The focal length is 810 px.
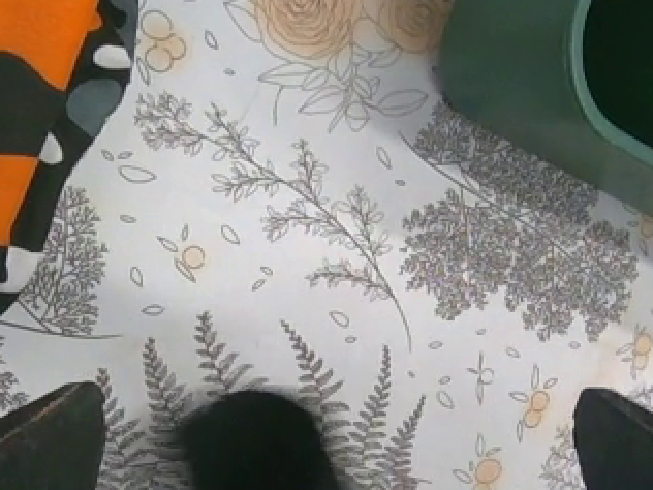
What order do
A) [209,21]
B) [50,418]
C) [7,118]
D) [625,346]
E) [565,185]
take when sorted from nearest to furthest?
[50,418]
[7,118]
[209,21]
[565,185]
[625,346]

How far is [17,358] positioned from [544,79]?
0.175 m

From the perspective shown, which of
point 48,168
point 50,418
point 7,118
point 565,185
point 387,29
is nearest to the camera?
point 50,418

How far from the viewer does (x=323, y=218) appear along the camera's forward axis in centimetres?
28.3

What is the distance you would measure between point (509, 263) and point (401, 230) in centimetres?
5.2

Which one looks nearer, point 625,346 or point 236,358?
point 236,358

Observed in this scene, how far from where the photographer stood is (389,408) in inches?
11.99

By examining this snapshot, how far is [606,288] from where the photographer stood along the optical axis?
34.4 centimetres

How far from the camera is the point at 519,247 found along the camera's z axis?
32.1cm

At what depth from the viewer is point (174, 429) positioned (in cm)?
26.9

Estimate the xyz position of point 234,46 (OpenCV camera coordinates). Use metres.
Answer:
(-0.029, -0.062, 0.263)

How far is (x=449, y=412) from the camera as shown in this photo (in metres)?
0.317

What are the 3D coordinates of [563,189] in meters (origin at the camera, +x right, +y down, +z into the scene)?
(0.095, -0.022, 0.326)

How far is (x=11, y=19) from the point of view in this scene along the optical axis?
0.616ft

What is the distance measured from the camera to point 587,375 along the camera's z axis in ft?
1.136

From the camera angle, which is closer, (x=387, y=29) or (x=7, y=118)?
(x=7, y=118)

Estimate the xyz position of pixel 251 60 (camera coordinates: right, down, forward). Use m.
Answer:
(-0.024, -0.058, 0.266)

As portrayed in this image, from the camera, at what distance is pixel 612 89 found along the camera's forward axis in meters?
0.284

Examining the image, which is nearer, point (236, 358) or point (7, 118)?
point (7, 118)

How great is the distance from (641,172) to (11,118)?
0.180 meters

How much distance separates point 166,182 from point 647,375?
23.6 cm

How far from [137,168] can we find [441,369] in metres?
0.139

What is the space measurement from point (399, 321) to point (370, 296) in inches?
0.64
